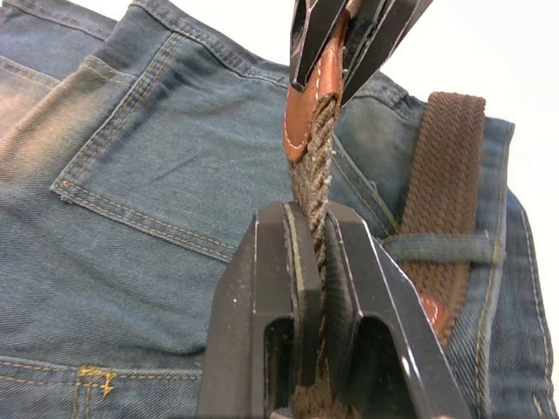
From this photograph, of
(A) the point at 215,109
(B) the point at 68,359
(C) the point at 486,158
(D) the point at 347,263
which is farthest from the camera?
(A) the point at 215,109

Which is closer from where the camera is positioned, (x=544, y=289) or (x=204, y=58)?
(x=544, y=289)

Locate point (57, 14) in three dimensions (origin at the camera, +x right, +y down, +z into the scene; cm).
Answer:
(-20.9, -18.4, 32.1)

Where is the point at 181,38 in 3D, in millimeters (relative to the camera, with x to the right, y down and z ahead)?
(-81, -143, 286)

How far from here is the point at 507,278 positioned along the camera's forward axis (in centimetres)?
17.9

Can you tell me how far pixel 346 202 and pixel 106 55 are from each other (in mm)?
232

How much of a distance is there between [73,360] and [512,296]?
0.22 metres

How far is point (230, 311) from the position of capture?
59 millimetres

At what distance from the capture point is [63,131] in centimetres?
24.6

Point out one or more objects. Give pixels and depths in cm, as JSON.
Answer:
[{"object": "dark-brown braided belt", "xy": [314, 166], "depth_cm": 7.3}]

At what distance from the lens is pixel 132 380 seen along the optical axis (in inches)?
6.17

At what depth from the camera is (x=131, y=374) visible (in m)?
0.16

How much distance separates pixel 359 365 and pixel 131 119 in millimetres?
241

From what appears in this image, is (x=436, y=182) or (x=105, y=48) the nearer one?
(x=436, y=182)

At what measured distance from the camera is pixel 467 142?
203mm

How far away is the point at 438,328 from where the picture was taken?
0.505ft

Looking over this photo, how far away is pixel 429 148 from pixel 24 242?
245mm

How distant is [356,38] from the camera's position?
9.0 centimetres
